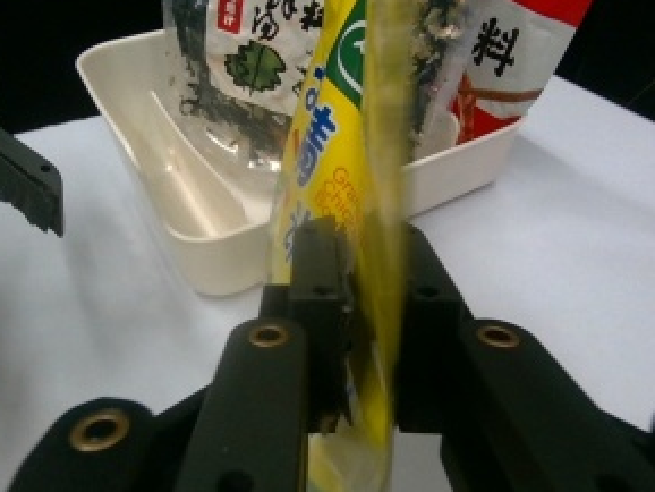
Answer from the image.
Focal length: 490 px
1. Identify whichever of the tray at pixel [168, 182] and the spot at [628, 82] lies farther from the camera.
The spot at [628, 82]
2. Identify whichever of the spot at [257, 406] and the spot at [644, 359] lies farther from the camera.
The spot at [644, 359]
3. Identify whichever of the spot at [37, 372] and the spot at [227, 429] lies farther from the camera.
The spot at [37, 372]
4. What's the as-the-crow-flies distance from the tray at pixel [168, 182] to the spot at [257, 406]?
About 27.9 centimetres
